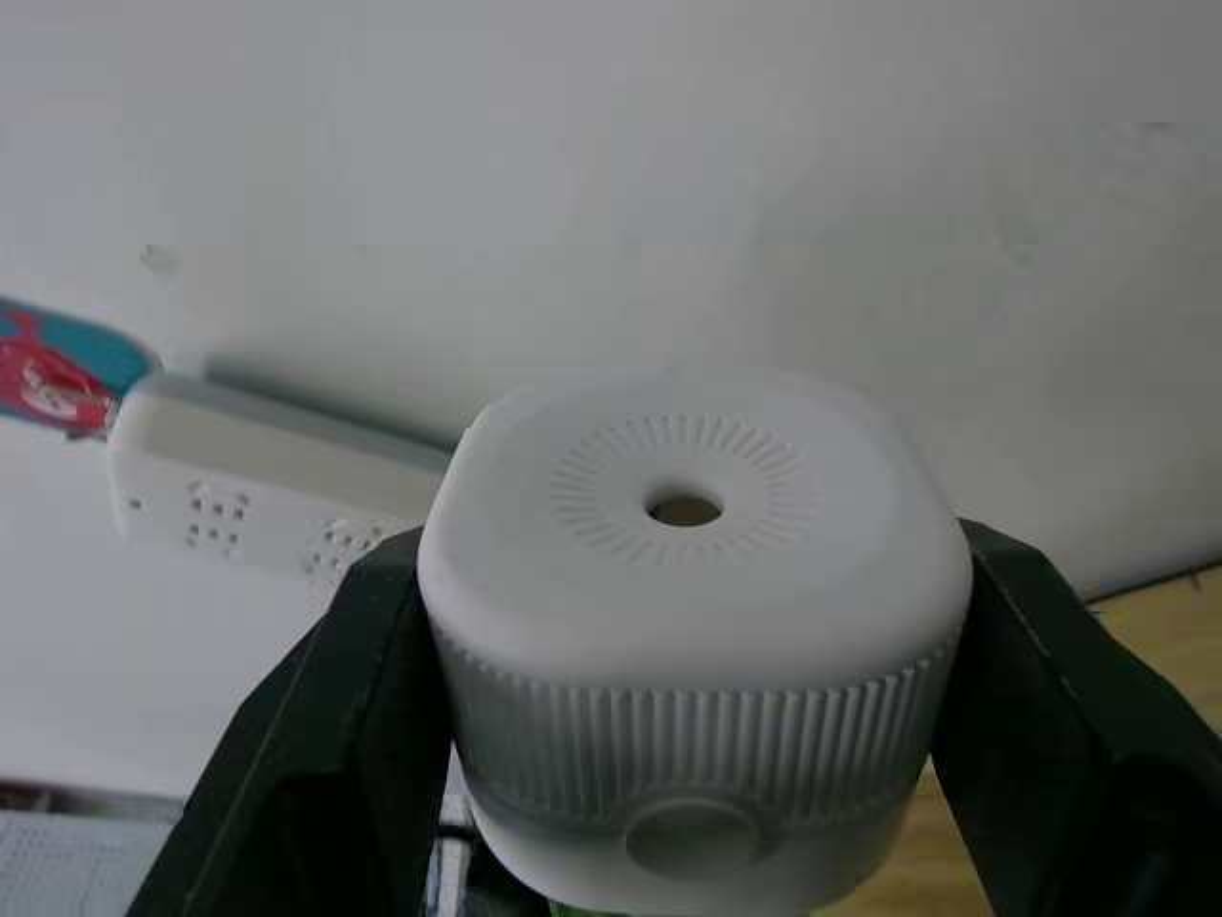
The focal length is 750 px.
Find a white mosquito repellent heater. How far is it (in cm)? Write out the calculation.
Position in the image: (697, 581)
Opposite edges: (438, 643), (955, 643)
Size in the image = 955 - 438 = 517 px
Physical size: about 4.8 cm
Distance = focal length * physical size / size in the image = 750 * 4.8 / 517 = 7.0 cm
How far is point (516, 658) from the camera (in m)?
0.07
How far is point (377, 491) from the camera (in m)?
0.23
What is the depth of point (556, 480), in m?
0.08
